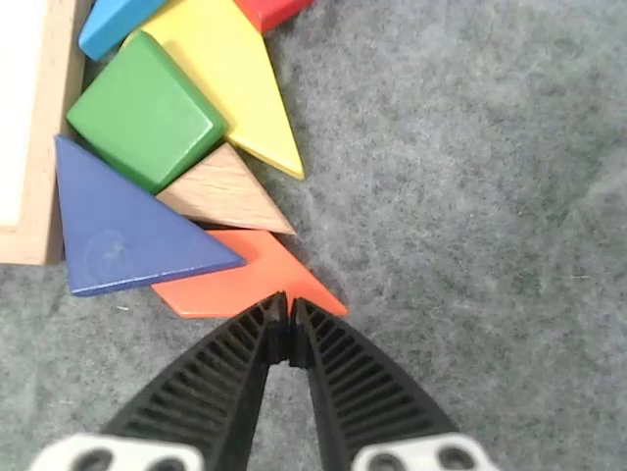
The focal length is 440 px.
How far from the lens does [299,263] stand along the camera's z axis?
0.428 ft

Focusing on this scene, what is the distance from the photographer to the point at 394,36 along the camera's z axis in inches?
5.65

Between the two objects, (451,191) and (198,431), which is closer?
(198,431)

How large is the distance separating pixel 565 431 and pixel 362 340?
7.6cm

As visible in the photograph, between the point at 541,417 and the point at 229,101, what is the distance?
13.1 cm

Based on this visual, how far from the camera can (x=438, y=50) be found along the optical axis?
14.3cm

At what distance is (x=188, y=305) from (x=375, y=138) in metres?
0.076

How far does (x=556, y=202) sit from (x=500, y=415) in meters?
0.066

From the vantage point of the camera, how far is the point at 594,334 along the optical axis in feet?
0.434

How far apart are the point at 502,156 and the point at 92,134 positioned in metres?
0.123

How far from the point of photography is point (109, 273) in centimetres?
11.9

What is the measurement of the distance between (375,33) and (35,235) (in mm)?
121

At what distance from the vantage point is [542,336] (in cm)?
13.3

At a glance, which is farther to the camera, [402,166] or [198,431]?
[402,166]

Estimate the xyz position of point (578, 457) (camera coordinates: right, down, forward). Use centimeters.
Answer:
(7.8, 6.6, 12.8)

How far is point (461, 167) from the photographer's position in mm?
139

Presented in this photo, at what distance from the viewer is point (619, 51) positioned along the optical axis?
0.464 ft

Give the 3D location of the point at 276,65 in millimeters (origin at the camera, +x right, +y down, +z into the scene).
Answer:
(-10, -53, 142)

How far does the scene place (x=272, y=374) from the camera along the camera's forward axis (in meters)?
0.133

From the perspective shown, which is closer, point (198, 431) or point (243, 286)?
point (198, 431)

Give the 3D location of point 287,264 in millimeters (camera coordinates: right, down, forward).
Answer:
(-6, 10, 130)
